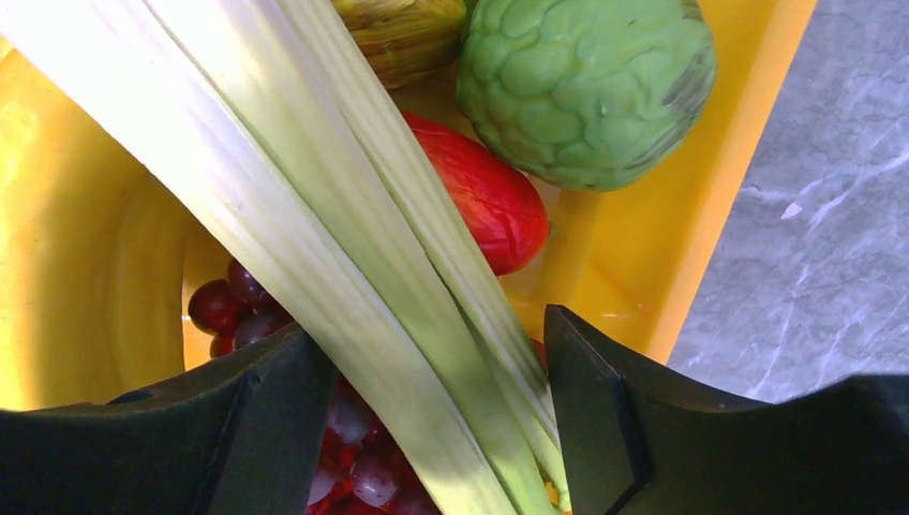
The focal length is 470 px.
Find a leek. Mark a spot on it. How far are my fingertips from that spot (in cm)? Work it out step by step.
Where the fingertips would meet: at (444, 314), depth ≈ 14.9 cm
Leek: at (228, 85), depth ≈ 8.7 cm
Ahead = object depth − fingertip depth = 8.7 − 14.9 = -6.2 cm
Right of the fingertips ≈ -3.8 cm
Down from the fingertips ≈ -5.1 cm
Distance = √(ahead² + right² + down²) = √((-6.2)² + (-3.8)² + (-5.1)²) = 8.9 cm
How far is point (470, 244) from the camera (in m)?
0.12
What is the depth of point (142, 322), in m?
0.13
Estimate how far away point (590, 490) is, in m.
0.10
